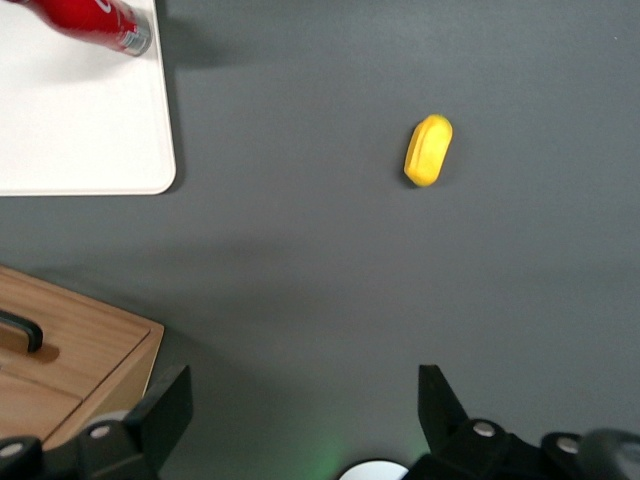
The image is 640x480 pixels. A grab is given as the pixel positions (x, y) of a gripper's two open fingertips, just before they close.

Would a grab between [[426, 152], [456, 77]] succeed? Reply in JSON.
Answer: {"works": false, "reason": "finger_hits_object"}

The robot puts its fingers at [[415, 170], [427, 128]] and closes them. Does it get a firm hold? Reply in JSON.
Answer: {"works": false, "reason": "too_narrow"}

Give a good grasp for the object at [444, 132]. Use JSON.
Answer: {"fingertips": [[400, 143], [446, 156]]}

